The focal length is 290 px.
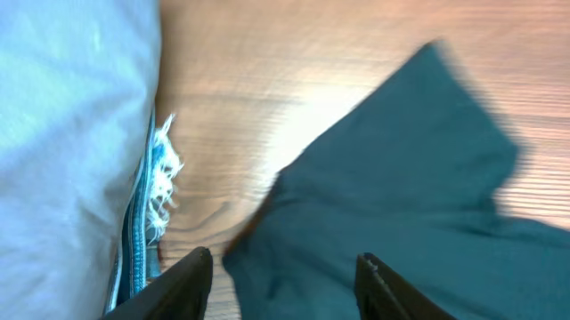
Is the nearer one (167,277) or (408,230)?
(167,277)

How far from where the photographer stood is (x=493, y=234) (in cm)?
24.7

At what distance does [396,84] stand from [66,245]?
258 millimetres

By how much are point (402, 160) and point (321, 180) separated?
0.237 ft

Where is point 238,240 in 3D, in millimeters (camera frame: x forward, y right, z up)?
(234, -39, -64)

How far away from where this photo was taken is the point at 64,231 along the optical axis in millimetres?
143

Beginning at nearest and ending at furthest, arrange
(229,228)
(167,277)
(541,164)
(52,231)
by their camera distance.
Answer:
(167,277) < (52,231) < (229,228) < (541,164)

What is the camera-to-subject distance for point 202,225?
0.763ft

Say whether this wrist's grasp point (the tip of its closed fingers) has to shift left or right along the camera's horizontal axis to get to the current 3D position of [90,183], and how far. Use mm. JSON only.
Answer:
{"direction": "left", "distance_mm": 100}

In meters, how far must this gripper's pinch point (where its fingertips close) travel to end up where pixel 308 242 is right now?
0.146

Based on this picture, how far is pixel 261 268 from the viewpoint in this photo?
0.231m

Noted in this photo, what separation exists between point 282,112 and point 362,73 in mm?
79

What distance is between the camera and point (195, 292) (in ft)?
0.260

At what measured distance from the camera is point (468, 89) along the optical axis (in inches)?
10.09

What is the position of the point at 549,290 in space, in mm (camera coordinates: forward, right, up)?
(246, 226, -111)

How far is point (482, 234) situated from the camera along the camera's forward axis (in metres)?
0.246

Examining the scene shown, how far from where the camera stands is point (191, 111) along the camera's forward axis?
0.239m

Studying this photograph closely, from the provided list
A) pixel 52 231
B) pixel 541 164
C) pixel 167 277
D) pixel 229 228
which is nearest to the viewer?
pixel 167 277

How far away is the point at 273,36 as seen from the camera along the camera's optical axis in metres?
0.249

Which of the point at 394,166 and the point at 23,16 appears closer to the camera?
the point at 23,16

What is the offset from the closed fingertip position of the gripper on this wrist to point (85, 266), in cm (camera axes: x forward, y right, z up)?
(5.1, -10.1, -2.0)

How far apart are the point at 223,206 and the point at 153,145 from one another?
0.071 meters

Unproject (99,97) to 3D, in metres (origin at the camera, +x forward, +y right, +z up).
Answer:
(0.155, -0.101, 0.034)

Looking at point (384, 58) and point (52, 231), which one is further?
point (384, 58)

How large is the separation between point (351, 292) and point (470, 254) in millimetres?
108

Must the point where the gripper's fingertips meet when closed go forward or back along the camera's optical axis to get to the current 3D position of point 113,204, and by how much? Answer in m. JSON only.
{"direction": "forward", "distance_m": 0.061}

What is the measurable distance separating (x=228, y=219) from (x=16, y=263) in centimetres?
12.7
